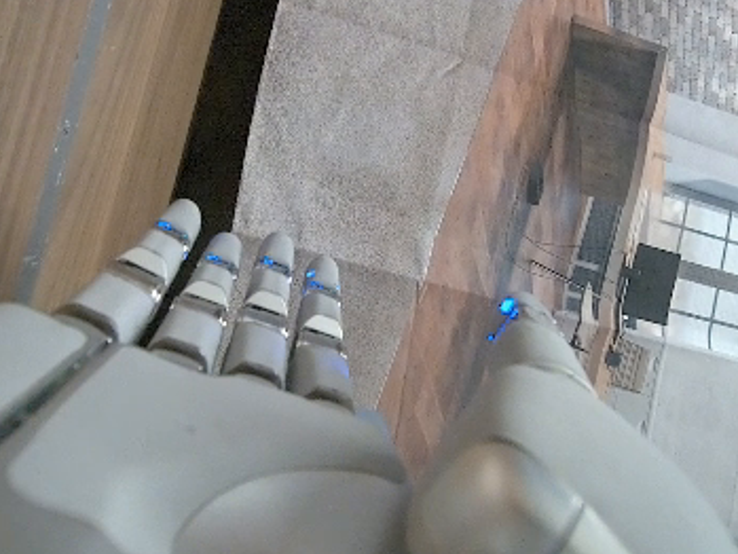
In camera coordinates, the spot at (411,218) has a depth of 473 mm.
Of the two, the spot at (333,235) and the spot at (81,165), the one nearest the camera is the spot at (81,165).
The distance from the camera to the spot at (717,87) comes out to 558 mm.
The distance separating the spot at (333,235) and the spot at (411,218) is roughly 82 mm.
The real-world distance between the spot at (717,87) and the spot at (278,111) is approximately 502 mm.
The camera sees the spot at (278,111) at a depth of 445 mm.
The straight-line distance between the spot at (81,165) and the spot at (352,254) is 257 mm.
In camera coordinates, the spot at (265,87) has a depth of 443 mm.
